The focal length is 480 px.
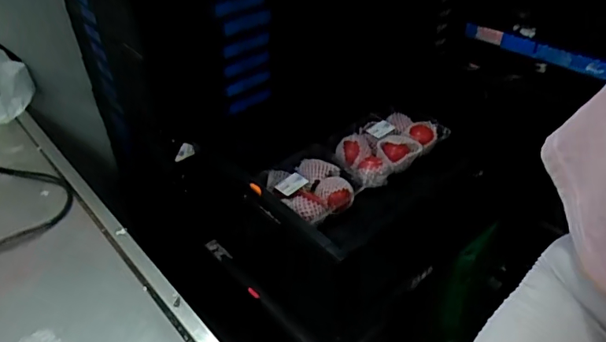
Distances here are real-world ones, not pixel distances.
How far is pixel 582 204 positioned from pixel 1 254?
0.715 meters

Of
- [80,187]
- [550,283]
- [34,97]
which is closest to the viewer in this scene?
[550,283]

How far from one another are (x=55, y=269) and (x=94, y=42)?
1.570 ft

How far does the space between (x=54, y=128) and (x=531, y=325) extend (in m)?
1.038

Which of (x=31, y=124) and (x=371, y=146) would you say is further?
(x=371, y=146)

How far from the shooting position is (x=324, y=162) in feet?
3.523

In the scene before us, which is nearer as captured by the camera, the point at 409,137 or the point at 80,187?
the point at 80,187

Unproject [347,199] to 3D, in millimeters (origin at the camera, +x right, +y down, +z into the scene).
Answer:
(92, 59, 998)

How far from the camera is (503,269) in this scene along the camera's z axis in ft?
4.823

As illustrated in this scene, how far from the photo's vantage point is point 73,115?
110.0cm

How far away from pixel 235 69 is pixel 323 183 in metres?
0.310

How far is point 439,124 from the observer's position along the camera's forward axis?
1.178m

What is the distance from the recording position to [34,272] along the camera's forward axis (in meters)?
0.684

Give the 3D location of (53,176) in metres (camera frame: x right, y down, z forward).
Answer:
(-0.412, 0.010, 0.798)

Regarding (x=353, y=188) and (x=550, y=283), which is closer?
(x=550, y=283)

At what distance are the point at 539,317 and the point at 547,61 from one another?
1.069 m

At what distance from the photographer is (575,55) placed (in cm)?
120.7

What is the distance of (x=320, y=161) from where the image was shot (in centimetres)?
107.6

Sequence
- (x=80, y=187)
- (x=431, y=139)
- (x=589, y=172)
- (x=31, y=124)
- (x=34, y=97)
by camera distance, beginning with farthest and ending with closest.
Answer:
1. (x=431, y=139)
2. (x=34, y=97)
3. (x=31, y=124)
4. (x=80, y=187)
5. (x=589, y=172)

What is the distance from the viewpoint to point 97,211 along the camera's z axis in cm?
70.9

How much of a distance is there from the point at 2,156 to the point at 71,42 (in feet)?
1.029

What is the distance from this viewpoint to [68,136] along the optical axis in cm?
109.7

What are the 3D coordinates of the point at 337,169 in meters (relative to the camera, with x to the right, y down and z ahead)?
(0.075, -0.003, 1.056)
